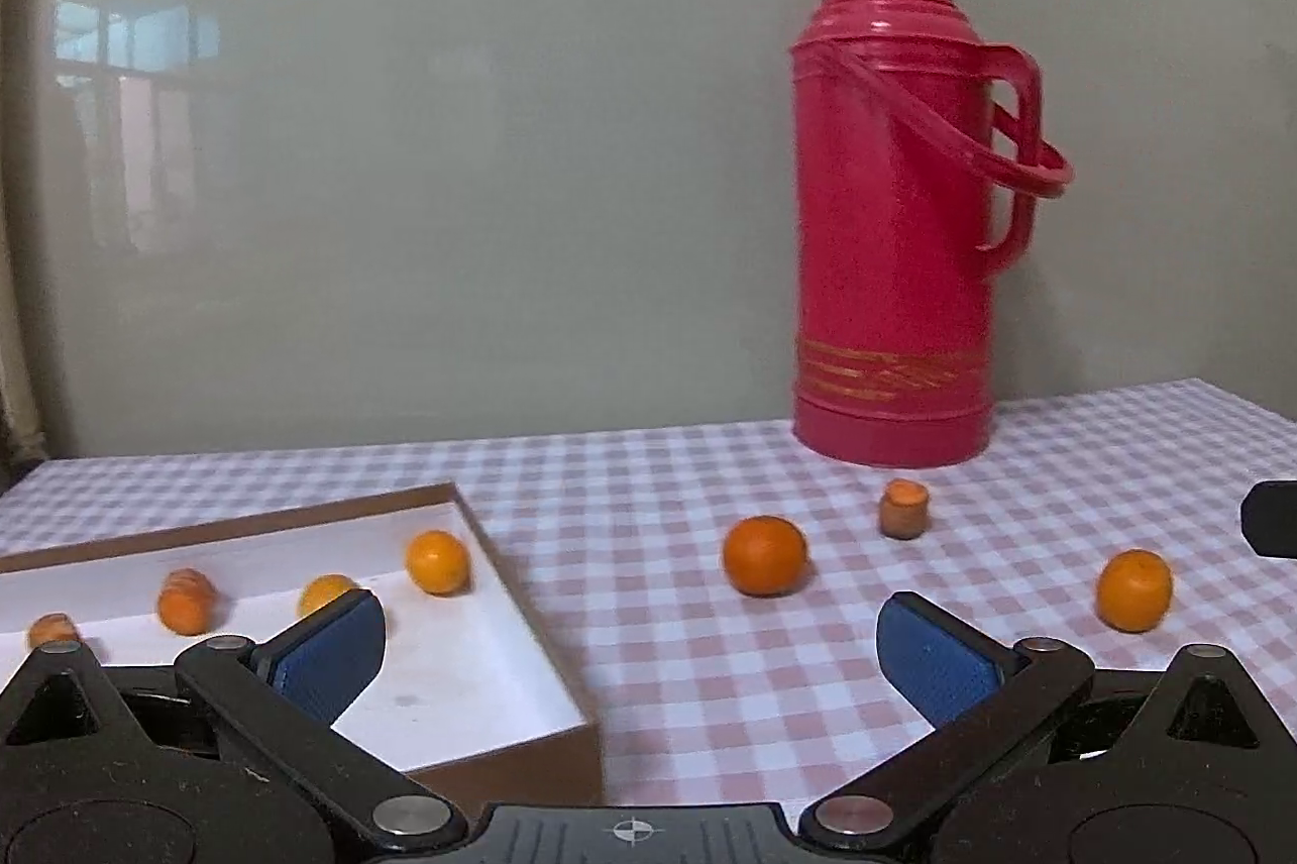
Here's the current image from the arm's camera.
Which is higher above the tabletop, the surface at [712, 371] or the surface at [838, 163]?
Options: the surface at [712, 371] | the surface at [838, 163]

the surface at [838, 163]

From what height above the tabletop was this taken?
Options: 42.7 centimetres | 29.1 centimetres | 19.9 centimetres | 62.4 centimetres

19.9 centimetres

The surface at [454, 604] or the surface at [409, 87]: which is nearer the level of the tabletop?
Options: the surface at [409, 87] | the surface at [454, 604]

the surface at [454, 604]

